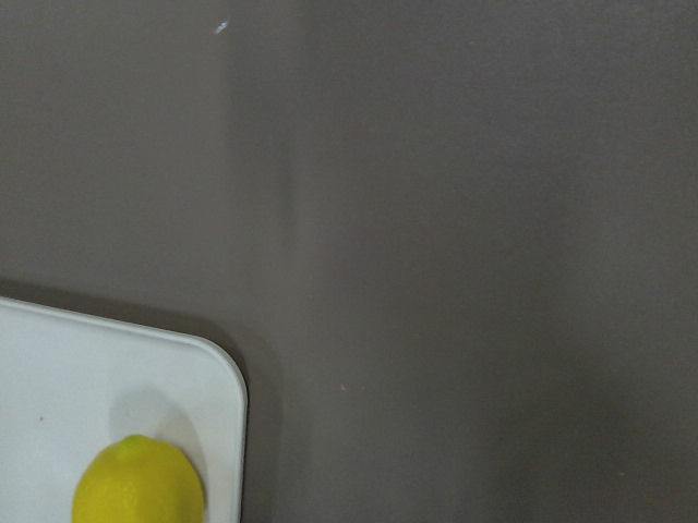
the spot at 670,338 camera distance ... 0.23 m.
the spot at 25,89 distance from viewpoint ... 0.30 m.
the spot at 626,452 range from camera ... 0.24 m.
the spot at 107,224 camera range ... 0.30 m.
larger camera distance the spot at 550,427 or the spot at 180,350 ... The spot at 180,350.
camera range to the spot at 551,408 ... 0.25 m.
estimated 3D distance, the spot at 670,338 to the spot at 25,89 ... 0.37 m.
